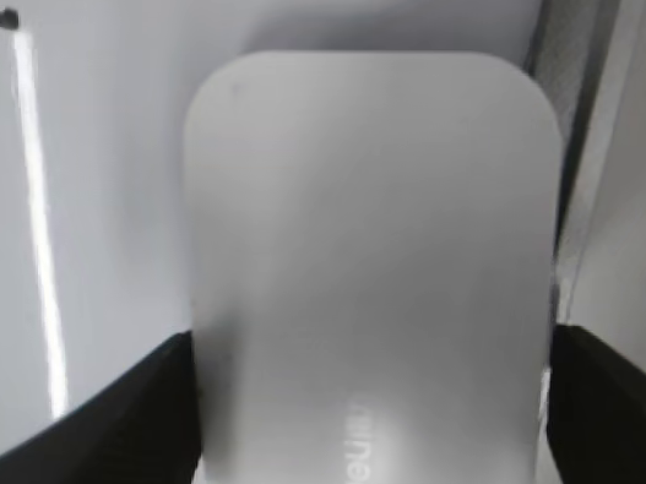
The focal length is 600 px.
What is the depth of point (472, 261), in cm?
9.7
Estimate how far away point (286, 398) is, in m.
0.106
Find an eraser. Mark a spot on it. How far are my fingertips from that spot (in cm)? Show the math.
Where the fingertips would meet: pixel (374, 368), depth ≈ 12.1 cm
Eraser: pixel (372, 289), depth ≈ 10.0 cm
Forward = object depth - fingertip depth = 10.0 - 12.1 = -2.1 cm
Right of the fingertips ≈ 0.0 cm
Down from the fingertips ≈ -1.8 cm
Distance = √(forward² + right² + down²) = √((-2.1)² + 0.0² + (-1.8)²) = 2.8 cm
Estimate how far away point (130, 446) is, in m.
0.086
